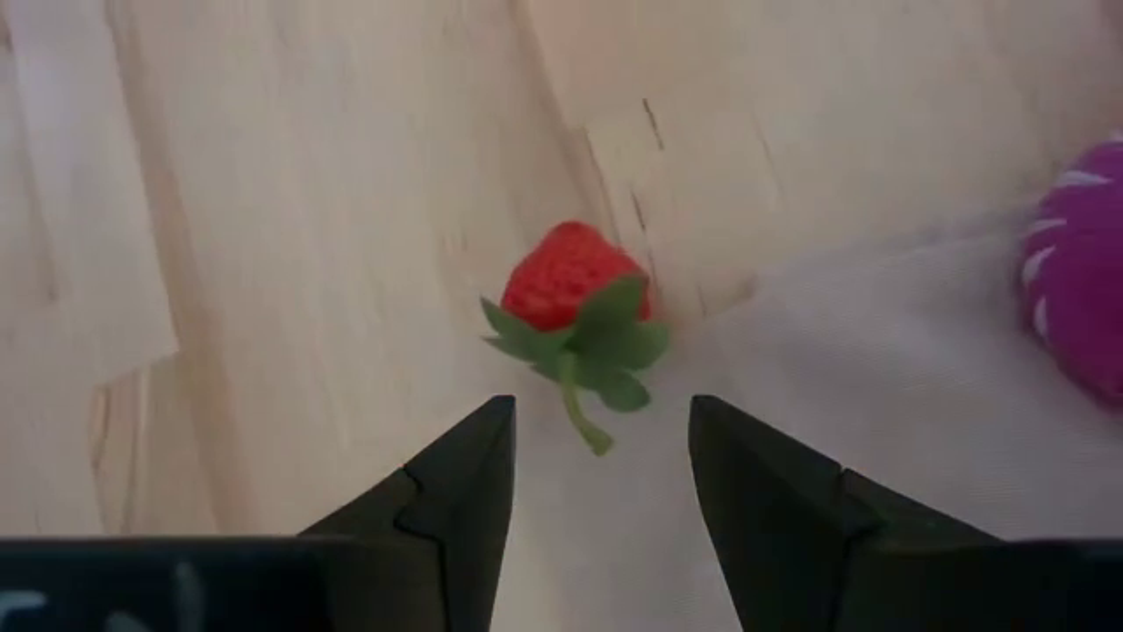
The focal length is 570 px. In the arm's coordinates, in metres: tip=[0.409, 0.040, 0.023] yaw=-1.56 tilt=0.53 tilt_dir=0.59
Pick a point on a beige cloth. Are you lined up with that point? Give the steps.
Beige cloth: pixel (913, 404)
Spot straight below the gripper: (635, 408)
Error right in the image ≈ 0.056 m
Error up in the image ≈ 0.002 m
Image right, in the arm's axes = (cos(yaw), sin(yaw)) = (cos(-1.56), sin(-1.56)) = (0.011, -1.000)
Image up, in the arm's axes = (-sin(yaw), cos(yaw)) = (1.000, 0.011)
Move = error right × image right + error up × image up = 0.056 × (0.011, -1.000) + 0.002 × (1.000, 0.011) = (0.003, -0.056) m
New position = tip + move = (0.409, 0.040) + (0.003, -0.056) = (0.412, -0.016) m
Length of the move = √(0.003² + (-0.056)²) = 0.056 m
Lined up (within 0.02 m)? 0.056 ≥ 0.02, so no
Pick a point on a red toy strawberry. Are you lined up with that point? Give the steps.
Red toy strawberry: pixel (565, 281)
Spot straight below the gripper: (635, 408)
Error right in the image ≈ -0.010 m
Error up in the image ≈ 0.026 m
Image right, in the arm's axes = (cos(yaw), sin(yaw)) = (cos(-1.56), sin(-1.56)) = (0.011, -1.000)
Image up, in the arm's axes = (-sin(yaw), cos(yaw)) = (1.000, 0.011)
Move = error right × image right + error up × image up = -0.010 × (0.011, -1.000) + 0.026 × (1.000, 0.011) = (0.026, 0.010) m
New position = tip + move = (0.409, 0.040) + (0.026, 0.010) = (0.435, 0.050) m
Length of the move = √(0.026² + 0.010²) = 0.028 m
Lined up (within 0.02 m)? 0.028 ≥ 0.02, so no
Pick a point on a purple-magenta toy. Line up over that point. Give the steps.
Purple-magenta toy: pixel (1080, 264)
Spot straight below the gripper: (635, 408)
Error right in the image ≈ 0.076 m
Error up in the image ≈ 0.026 m
Image right, in the arm's axes = (cos(yaw), sin(yaw)) = (cos(-1.56), sin(-1.56)) = (0.011, -1.000)
Image up, in the arm's axes = (-sin(yaw), cos(yaw)) = (1.000, 0.011)
Move = error right × image right + error up × image up = 0.076 × (0.011, -1.000) + 0.026 × (1.000, 0.011) = (0.027, -0.076) m
New position = tip + move = (0.409, 0.040) + (0.027, -0.076) = (0.436, -0.036) m
Length of the move = √(0.027² + (-0.076)²) = 0.081 m
Already lined up (within 0.02 m)? 0.081 ≥ 0.02, so no
